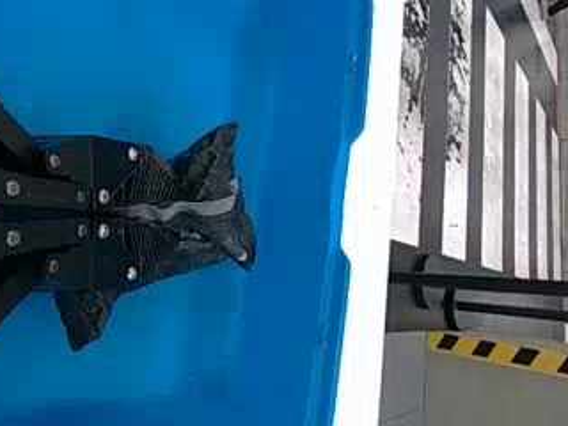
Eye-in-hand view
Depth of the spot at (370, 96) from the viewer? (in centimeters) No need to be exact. around 41 cm
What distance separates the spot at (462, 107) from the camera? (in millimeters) around 2718 mm
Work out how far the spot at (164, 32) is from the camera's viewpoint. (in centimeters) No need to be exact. around 24 cm
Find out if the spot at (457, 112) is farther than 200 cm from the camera yep
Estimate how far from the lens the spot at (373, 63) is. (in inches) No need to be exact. around 16 in
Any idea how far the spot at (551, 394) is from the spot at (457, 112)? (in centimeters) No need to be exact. around 180 cm
